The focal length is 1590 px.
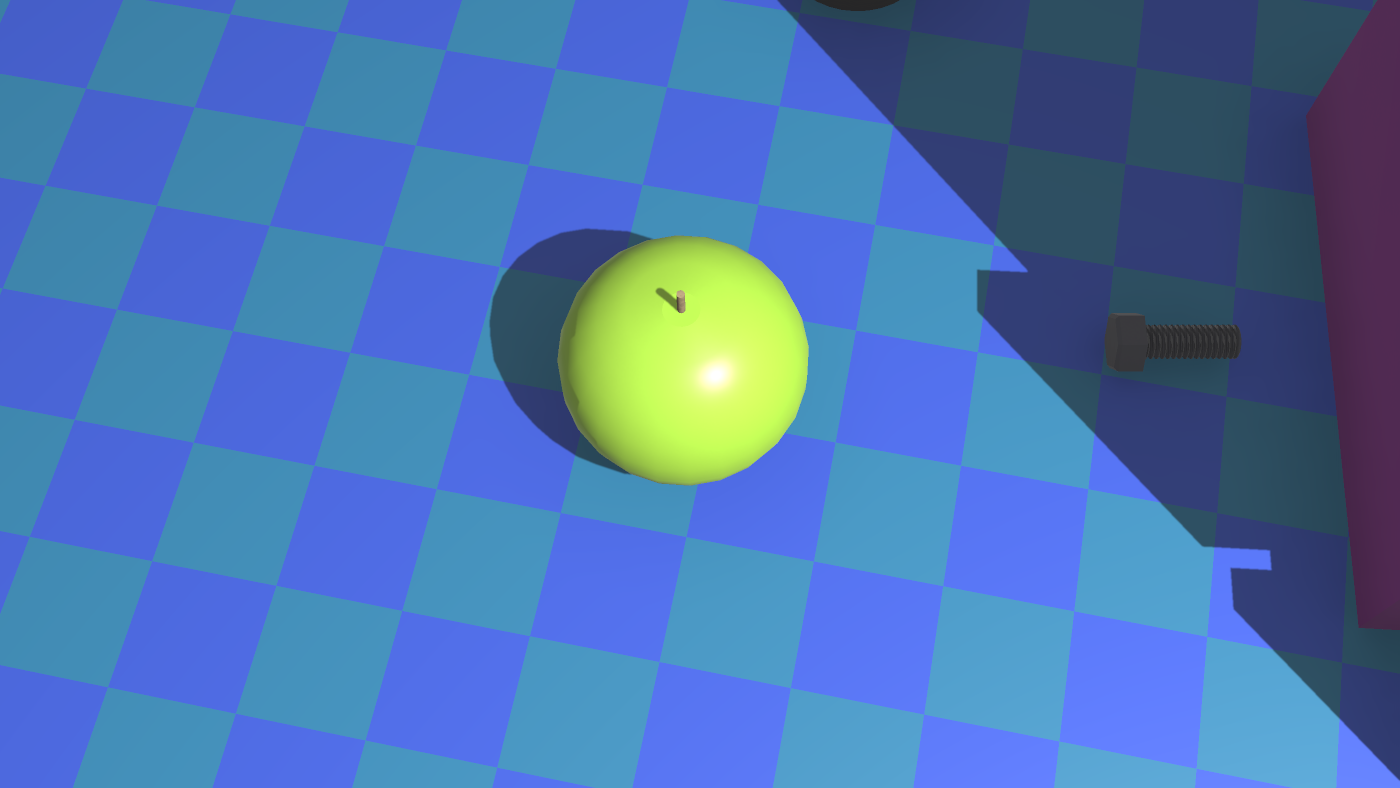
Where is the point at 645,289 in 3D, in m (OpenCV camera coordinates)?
(-0.016, -0.031, 0.477)

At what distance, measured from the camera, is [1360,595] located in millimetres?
508

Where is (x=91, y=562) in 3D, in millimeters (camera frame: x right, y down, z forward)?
(-198, 55, 520)

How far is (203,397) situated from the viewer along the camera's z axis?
0.54 metres

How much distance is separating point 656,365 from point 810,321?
99mm

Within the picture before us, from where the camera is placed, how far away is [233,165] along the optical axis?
0.58 meters

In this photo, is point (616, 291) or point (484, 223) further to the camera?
point (484, 223)

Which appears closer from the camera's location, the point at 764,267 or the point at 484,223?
the point at 764,267

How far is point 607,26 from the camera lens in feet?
1.97

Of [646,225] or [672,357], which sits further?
[646,225]

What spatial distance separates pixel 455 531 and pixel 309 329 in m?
0.09

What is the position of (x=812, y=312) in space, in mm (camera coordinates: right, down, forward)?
(39, -28, 554)

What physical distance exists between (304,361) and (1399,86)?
368mm

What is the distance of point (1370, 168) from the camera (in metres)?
0.52

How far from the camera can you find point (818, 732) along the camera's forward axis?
497mm

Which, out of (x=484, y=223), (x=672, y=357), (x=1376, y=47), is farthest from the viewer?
(x=484, y=223)

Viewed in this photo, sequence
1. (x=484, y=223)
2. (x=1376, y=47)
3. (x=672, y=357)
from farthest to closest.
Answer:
1. (x=484, y=223)
2. (x=1376, y=47)
3. (x=672, y=357)

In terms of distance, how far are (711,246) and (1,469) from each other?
251 mm

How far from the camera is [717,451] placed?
1.577 feet

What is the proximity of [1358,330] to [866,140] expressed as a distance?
180mm

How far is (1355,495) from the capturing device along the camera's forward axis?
0.52 m

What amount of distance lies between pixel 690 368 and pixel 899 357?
10.6 centimetres

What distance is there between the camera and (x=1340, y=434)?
533 millimetres
